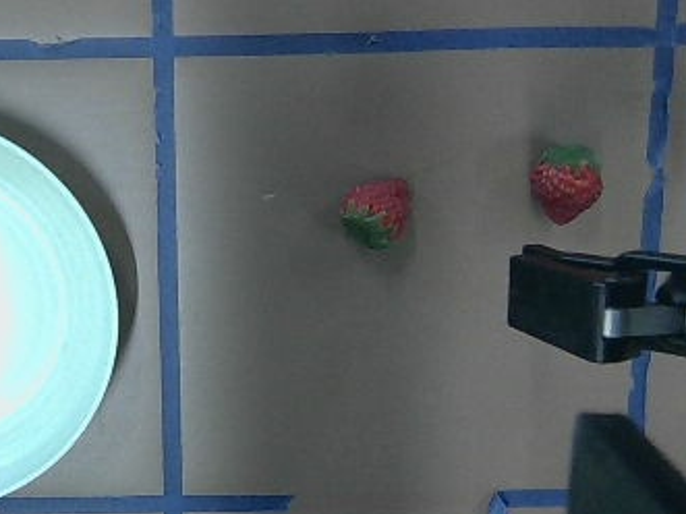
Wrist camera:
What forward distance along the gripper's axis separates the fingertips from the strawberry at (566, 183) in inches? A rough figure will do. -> Along where the gripper points, the separation between its tips and the strawberry at (566, 183) is 11 inches.
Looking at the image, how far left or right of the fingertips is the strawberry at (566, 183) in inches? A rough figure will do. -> The lateral offset of the strawberry at (566, 183) from the gripper fingertips is 6 inches right.
